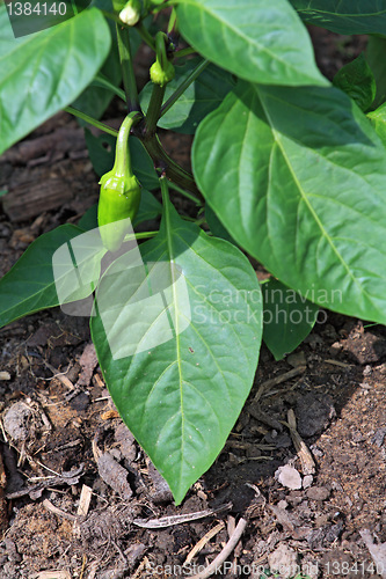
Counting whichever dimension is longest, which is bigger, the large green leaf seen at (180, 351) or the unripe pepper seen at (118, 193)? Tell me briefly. Probably the large green leaf.
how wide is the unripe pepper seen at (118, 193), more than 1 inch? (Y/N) N
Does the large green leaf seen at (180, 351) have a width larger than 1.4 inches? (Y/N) Y
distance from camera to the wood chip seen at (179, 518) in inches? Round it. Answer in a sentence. It's 14 inches away.
